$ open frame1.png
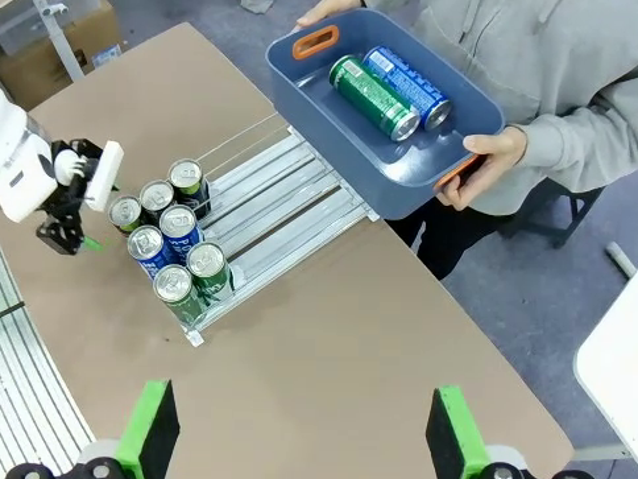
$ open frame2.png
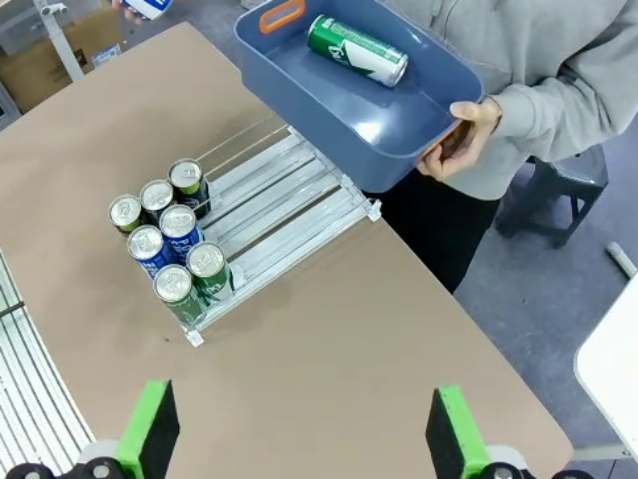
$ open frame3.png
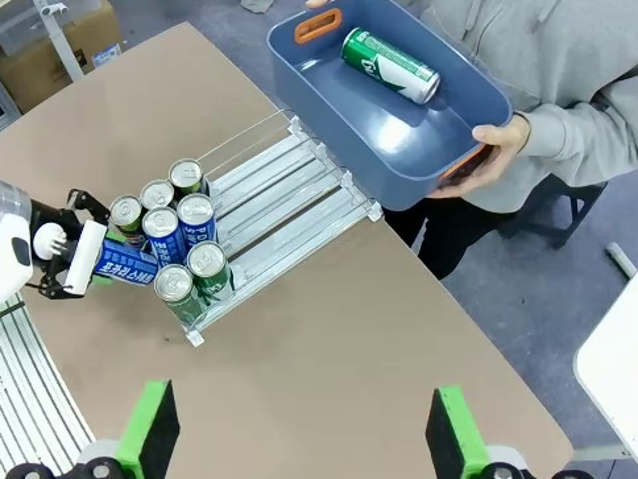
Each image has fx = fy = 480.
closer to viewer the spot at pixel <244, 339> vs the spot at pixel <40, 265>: the spot at pixel <40, 265>
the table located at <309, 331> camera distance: 726 millimetres
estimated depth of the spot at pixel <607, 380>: 715 millimetres
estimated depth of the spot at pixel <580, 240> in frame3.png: 1854 millimetres
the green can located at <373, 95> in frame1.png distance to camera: 600 millimetres
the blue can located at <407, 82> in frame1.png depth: 603 millimetres
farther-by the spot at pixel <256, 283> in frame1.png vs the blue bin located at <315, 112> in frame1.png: 189 millimetres
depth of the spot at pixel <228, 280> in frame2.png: 680 millimetres
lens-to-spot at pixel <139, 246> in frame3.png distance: 699 millimetres
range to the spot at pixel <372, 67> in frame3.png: 662 millimetres
